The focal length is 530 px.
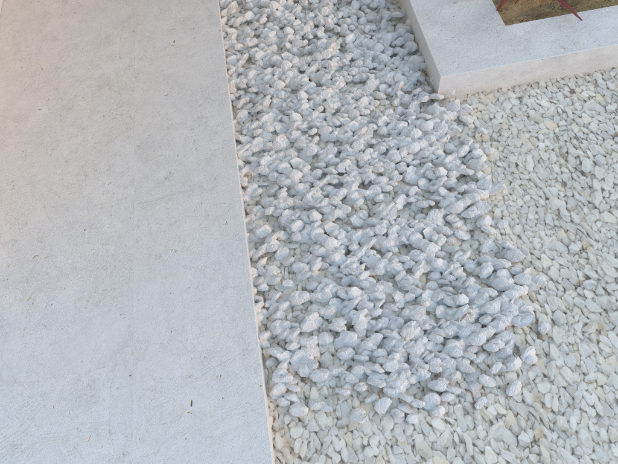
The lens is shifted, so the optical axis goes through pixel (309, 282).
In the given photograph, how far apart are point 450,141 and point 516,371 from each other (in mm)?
927

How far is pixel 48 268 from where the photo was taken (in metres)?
1.87

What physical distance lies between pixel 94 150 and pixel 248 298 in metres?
0.96

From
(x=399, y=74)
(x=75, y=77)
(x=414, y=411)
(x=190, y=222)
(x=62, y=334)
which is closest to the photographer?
(x=414, y=411)

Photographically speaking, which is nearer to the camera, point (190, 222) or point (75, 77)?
point (190, 222)

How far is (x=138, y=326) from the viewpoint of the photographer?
1.73 metres

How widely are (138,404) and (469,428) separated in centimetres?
98

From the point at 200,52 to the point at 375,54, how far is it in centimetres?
77

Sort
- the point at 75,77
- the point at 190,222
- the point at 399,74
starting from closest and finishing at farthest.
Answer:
the point at 190,222
the point at 399,74
the point at 75,77

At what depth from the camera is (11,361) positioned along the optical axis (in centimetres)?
171

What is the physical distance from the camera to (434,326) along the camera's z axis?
167cm

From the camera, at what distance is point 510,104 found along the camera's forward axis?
211 cm

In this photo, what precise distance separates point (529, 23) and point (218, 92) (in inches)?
51.2

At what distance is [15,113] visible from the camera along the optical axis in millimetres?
2276

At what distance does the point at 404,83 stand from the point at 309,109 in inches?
15.8

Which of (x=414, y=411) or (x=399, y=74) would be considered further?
(x=399, y=74)

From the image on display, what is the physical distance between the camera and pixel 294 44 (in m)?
2.37

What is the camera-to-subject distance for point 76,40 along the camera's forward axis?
2477 millimetres

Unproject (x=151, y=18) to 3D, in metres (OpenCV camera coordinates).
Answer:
(-0.74, -1.24, 2.50)

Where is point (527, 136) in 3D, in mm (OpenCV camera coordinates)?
(831, -556, 2029)

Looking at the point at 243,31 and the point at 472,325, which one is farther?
the point at 243,31

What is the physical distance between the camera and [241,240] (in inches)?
73.1

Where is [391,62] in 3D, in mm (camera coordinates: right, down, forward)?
(348, -927, 2249)
